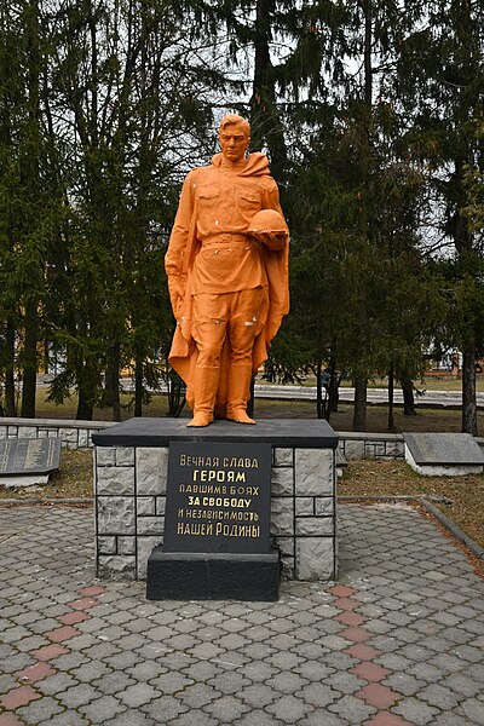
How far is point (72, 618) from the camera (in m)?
4.266
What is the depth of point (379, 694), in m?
3.277
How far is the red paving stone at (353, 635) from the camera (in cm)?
400.8
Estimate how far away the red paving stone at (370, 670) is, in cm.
353.3
